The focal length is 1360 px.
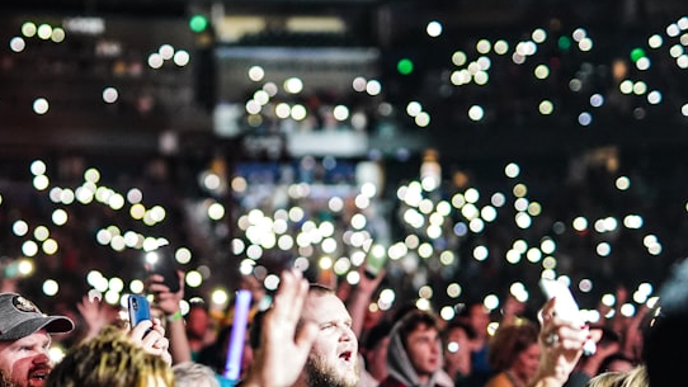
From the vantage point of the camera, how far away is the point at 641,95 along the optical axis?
30213mm

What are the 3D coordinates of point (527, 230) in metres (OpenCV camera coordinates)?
(3.47, 0.70, 26.26)

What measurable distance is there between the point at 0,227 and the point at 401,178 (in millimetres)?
14721

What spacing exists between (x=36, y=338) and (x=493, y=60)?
30202mm

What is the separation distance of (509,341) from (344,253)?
19338 mm

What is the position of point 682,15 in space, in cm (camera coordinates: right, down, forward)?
(790, -416, 3271)

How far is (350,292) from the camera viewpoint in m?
10.8

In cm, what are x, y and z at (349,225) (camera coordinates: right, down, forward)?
(11, 65, 2804)

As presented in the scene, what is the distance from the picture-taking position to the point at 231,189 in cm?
2810

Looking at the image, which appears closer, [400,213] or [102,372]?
[102,372]

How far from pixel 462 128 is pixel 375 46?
17.2 ft

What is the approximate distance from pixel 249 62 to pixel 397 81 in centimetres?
390

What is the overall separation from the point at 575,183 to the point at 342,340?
26.2m

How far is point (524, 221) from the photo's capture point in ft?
86.5

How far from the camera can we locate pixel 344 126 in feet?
106

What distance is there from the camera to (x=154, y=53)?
113ft

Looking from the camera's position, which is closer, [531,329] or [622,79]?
[531,329]

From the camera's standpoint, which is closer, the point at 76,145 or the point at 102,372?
the point at 102,372

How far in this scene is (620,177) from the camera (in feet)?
98.0

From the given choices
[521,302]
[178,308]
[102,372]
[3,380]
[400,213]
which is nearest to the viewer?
[102,372]

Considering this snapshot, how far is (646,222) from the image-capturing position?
2570cm

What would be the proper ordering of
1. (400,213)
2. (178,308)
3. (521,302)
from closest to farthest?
(178,308) → (521,302) → (400,213)

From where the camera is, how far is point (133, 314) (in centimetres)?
383
